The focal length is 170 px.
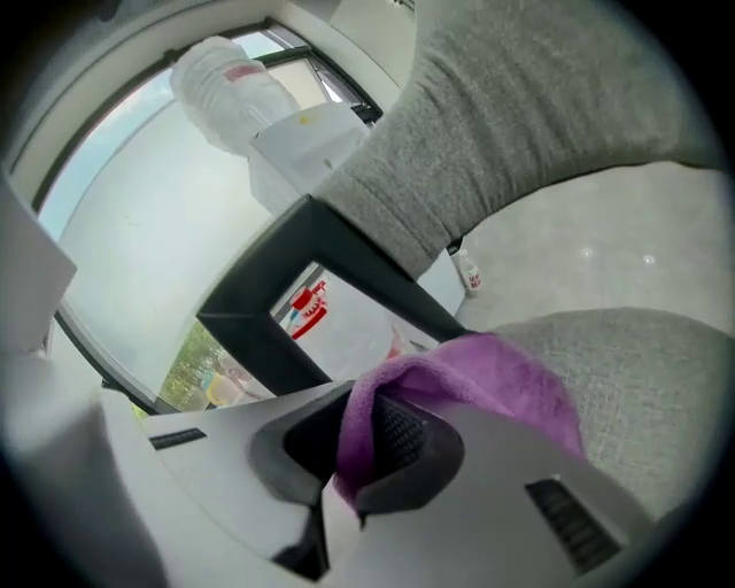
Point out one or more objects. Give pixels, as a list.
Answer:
- purple fleecy cloth [488,373]

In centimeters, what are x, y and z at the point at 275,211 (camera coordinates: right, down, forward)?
(-27.7, -26.8, 47.3)

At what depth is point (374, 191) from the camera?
0.116 m

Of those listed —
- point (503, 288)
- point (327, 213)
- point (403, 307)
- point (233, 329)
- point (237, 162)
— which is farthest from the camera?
point (237, 162)

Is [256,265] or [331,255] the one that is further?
[331,255]

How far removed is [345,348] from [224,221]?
97.9 cm

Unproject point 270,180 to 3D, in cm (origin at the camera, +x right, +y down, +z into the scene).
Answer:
(-22.2, -27.8, 33.6)

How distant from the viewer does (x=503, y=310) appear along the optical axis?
1.829ft

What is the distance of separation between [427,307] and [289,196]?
388mm

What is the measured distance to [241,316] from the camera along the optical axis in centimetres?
9.3

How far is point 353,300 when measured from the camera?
0.465 meters

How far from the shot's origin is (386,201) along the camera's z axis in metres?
0.121

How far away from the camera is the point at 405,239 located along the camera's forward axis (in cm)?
13.5

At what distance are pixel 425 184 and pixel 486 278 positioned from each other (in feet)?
2.511

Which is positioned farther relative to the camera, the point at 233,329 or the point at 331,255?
the point at 331,255

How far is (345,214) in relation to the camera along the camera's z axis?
117 mm

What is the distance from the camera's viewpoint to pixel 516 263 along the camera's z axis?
24.73 inches

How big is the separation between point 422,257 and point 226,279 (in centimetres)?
14.7
